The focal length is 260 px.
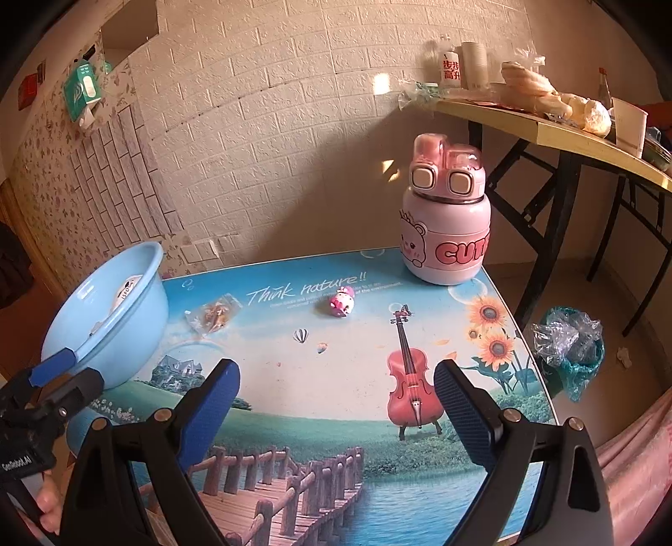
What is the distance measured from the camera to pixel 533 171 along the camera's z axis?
1.564 feet

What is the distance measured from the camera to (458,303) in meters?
0.259

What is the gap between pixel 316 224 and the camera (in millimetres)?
894

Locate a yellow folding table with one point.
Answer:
(546, 125)

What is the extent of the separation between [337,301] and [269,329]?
8.2 cm

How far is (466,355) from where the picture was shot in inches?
8.23

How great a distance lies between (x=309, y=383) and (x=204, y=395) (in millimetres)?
146

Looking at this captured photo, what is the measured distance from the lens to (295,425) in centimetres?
18.6

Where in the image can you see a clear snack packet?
[215,316]

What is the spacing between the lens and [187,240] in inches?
37.03

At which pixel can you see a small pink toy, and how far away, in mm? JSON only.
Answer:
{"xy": [342, 304], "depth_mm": 264}

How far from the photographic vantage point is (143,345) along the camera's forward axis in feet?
0.782

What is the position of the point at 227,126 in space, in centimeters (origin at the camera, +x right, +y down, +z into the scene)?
(-34.6, -51.7, 64.4)

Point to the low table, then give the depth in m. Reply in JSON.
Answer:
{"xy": [293, 378], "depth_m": 0.222}

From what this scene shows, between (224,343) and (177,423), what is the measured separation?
219 mm

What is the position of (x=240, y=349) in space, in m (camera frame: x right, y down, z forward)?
(-0.103, 0.066, 0.257)

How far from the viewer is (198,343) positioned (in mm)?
271

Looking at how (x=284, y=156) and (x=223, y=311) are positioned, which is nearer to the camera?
(x=223, y=311)

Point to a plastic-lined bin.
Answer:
(571, 348)

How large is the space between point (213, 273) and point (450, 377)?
39.4 centimetres

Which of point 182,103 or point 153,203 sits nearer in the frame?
point 182,103

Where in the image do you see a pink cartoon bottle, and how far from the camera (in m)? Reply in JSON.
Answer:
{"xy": [444, 222], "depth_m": 0.228}

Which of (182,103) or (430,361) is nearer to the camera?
(430,361)
